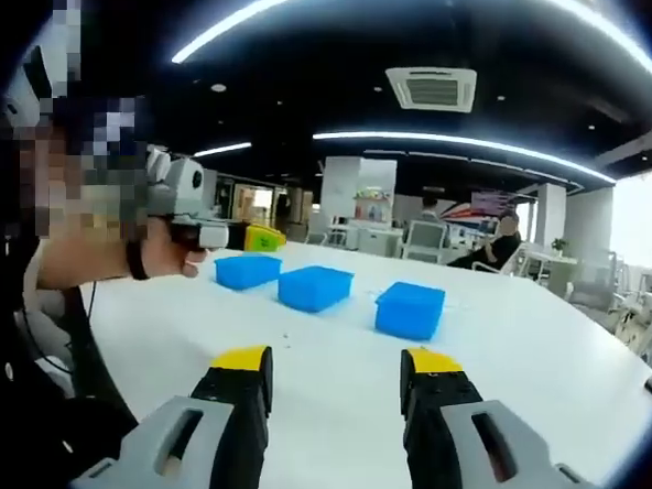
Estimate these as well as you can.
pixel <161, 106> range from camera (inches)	106.6
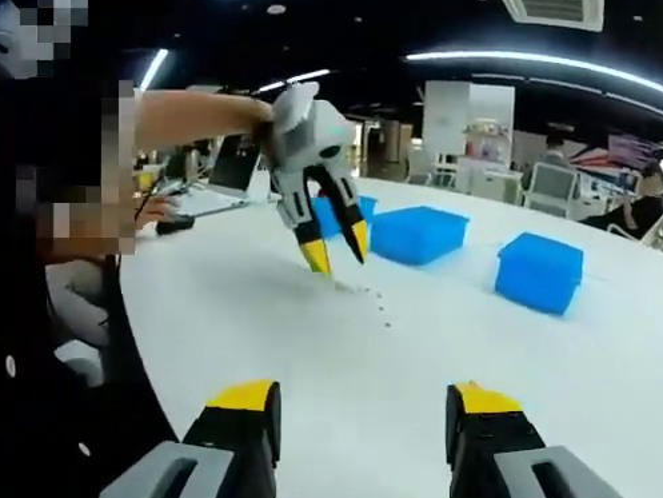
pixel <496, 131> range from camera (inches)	127.3
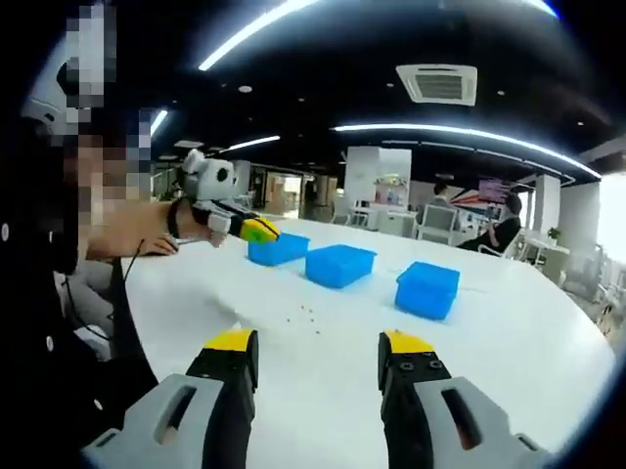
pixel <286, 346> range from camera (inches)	9.5
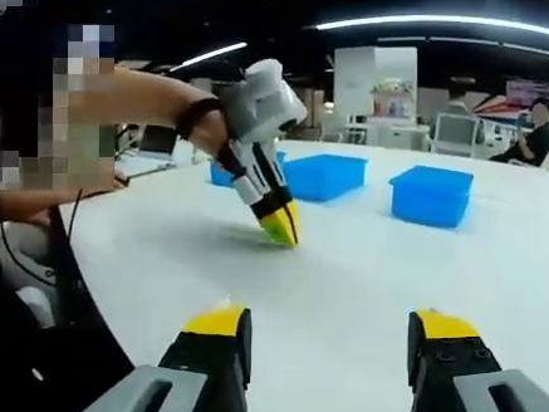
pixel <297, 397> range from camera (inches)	5.1
